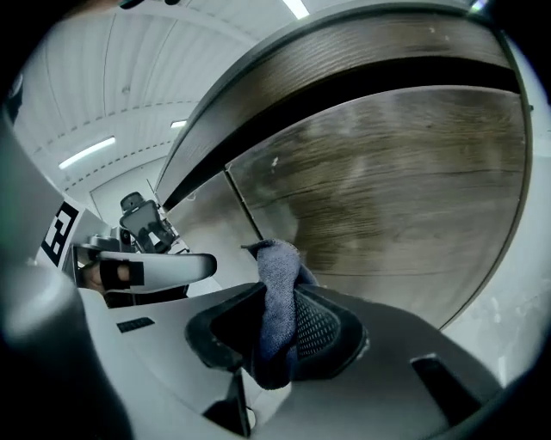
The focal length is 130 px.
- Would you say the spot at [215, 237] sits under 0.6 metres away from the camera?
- yes
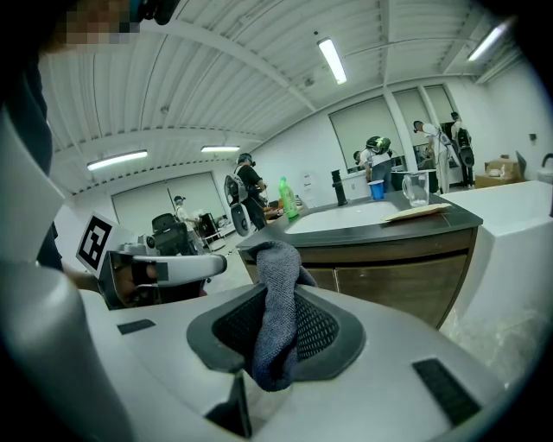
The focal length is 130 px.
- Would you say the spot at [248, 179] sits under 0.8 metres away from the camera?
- no
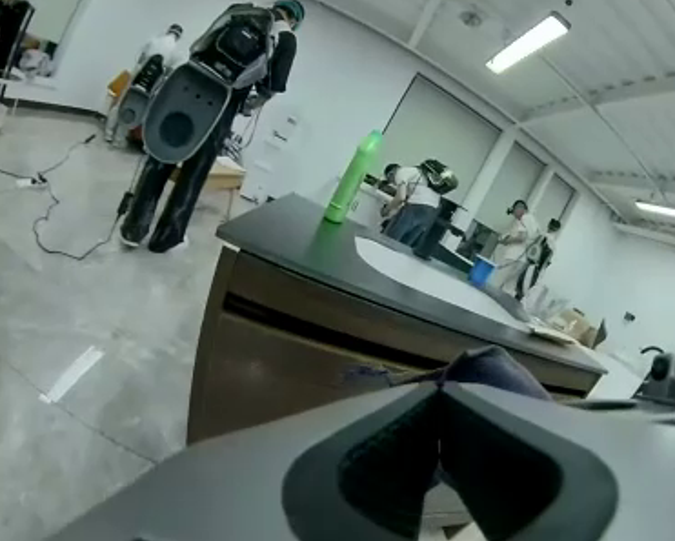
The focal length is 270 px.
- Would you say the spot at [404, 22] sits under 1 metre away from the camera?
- no
